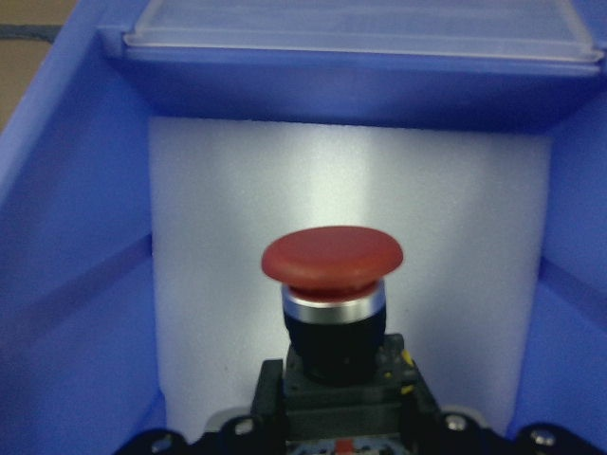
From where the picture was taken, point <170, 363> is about 228 millimetres away.
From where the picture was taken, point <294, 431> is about 134 millimetres away.
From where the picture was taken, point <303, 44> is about 152 millimetres away.
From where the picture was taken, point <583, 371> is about 172 millimetres away.
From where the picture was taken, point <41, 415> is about 144 millimetres away.
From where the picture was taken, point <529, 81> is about 154 millimetres away.
